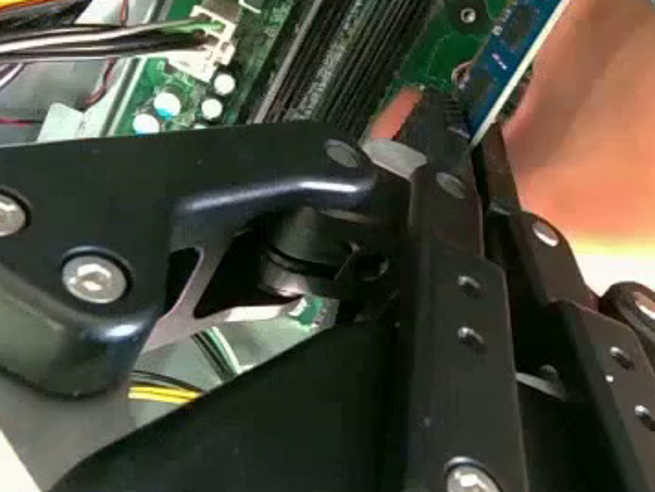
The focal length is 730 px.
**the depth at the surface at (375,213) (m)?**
approximately 0.119 m

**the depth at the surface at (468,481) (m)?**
approximately 0.069 m

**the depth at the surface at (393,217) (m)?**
approximately 0.121 m

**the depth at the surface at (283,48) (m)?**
approximately 0.211 m

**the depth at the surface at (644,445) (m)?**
approximately 0.080 m

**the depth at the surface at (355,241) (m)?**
approximately 0.114 m

